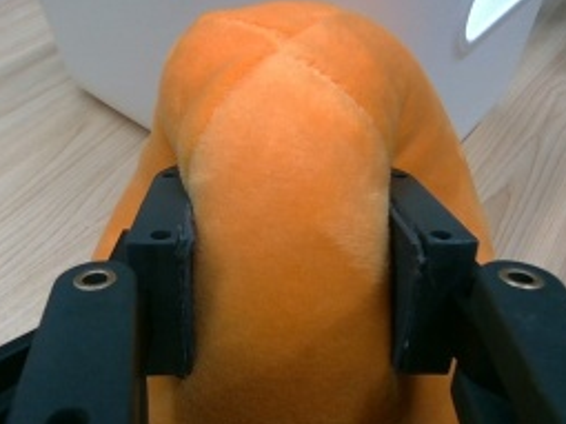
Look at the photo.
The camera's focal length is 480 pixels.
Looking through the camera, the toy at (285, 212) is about 8.4 cm away.
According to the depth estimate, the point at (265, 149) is 8.6 cm from the camera.
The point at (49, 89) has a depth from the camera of 32.0 cm.
